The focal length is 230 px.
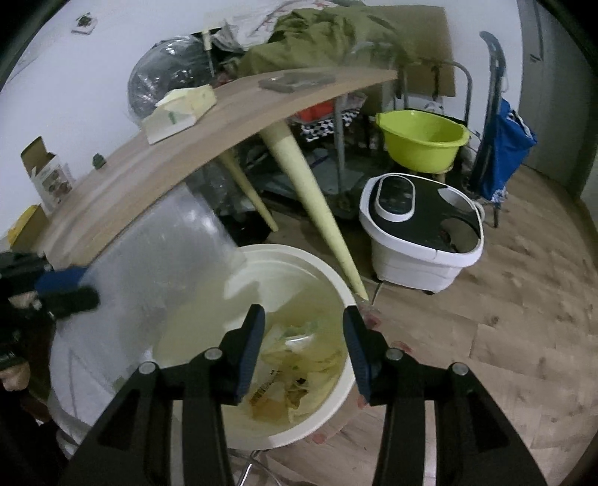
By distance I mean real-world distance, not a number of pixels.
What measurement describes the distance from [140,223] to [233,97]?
0.34 m

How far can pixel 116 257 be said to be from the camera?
10.4 cm

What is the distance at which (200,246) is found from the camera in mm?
122

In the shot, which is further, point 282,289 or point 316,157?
point 316,157

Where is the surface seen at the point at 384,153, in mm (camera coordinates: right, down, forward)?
(506, -593, 1258)

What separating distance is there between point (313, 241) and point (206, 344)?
803 mm

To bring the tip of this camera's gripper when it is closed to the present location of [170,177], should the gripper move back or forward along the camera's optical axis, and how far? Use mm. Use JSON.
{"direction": "forward", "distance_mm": 45}

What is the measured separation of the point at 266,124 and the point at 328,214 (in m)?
0.28

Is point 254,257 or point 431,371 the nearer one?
point 431,371

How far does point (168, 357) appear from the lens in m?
0.21

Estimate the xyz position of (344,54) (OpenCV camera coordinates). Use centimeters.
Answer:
(11.8, -55.5, 46.8)

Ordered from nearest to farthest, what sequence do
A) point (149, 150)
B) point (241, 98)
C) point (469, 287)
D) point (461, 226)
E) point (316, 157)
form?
point (149, 150) → point (241, 98) → point (461, 226) → point (469, 287) → point (316, 157)

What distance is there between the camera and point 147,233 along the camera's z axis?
110 millimetres

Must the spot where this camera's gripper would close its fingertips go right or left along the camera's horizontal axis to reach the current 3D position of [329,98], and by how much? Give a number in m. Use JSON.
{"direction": "right", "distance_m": 0.032}

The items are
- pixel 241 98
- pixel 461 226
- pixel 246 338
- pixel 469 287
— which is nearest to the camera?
pixel 246 338

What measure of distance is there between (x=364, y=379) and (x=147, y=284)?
4.87 inches

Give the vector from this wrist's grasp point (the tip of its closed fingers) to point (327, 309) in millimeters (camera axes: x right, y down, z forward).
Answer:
(28, 33, 132)

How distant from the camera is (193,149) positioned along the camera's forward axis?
187mm

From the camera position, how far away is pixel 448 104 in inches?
44.52

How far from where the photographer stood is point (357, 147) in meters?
1.34

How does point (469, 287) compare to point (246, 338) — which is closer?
point (246, 338)

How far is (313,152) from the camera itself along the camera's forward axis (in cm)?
108.9

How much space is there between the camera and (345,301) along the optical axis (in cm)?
21.1

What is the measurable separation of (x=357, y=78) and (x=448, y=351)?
81.2 centimetres

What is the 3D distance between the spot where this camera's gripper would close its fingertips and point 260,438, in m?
0.12

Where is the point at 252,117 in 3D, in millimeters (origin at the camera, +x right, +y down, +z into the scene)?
(-52, -136, 204)

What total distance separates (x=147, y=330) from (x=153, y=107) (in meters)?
0.93
